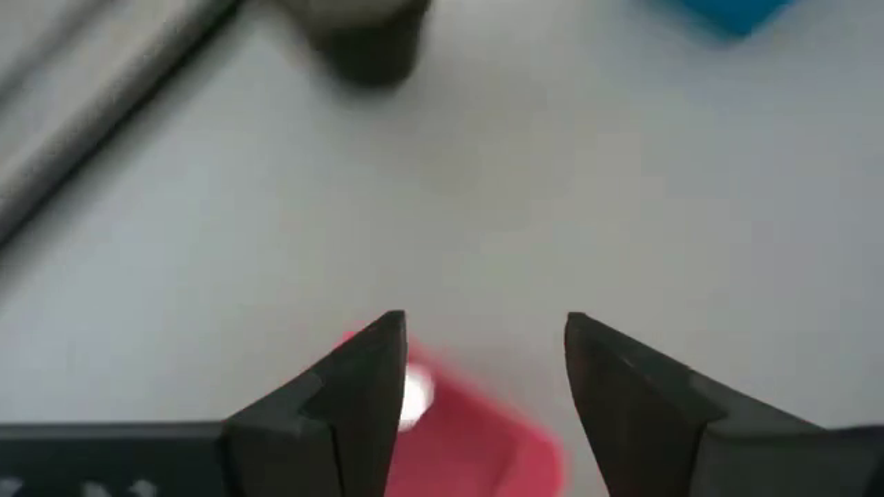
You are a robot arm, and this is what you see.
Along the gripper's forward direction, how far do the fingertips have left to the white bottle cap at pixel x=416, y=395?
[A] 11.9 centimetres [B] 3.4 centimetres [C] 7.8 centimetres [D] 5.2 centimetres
[C] 7.8 centimetres
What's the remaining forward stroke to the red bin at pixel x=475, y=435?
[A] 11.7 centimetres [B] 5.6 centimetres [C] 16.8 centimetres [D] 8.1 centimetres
[A] 11.7 centimetres
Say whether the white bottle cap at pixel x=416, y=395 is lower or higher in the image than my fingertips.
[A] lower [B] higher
[A] lower
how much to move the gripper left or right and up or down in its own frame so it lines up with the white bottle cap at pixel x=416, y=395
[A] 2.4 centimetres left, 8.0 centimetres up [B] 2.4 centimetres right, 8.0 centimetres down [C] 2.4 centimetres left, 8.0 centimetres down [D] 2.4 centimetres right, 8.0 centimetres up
[C] 2.4 centimetres left, 8.0 centimetres down
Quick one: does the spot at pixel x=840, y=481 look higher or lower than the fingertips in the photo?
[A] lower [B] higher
[A] lower
